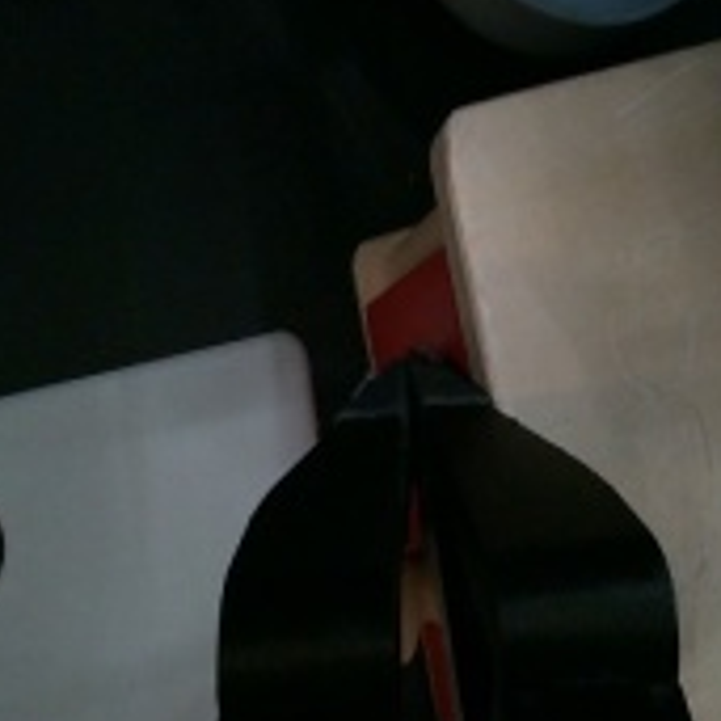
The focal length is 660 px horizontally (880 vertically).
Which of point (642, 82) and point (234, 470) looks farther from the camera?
point (234, 470)

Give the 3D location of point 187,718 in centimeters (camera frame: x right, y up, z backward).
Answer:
(-5.2, -8.1, -20.7)

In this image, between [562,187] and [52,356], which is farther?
[52,356]

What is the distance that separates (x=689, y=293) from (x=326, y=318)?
0.412 ft

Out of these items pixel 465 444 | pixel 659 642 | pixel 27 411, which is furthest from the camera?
pixel 27 411

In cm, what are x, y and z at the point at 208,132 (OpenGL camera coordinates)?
(-5.1, 5.8, -22.3)

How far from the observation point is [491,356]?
4.56 inches

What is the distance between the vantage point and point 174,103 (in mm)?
222

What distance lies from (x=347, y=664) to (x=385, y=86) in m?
0.193

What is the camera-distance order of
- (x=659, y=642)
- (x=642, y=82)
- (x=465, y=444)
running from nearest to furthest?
(x=659, y=642)
(x=465, y=444)
(x=642, y=82)

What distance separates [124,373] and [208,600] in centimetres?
6.0

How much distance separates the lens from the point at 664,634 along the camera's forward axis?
0.071 meters

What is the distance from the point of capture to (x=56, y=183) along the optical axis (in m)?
0.212

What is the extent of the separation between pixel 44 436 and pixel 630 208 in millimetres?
174

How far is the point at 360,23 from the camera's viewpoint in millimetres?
237

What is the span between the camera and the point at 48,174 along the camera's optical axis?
0.212 metres

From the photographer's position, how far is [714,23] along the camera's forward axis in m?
0.273

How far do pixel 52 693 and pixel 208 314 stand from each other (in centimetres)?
9.6

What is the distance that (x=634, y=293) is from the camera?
0.122 m

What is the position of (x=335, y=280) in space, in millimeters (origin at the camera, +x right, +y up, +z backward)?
(-9, 21, -227)

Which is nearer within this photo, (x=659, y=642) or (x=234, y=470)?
(x=659, y=642)

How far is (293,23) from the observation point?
23.2 centimetres
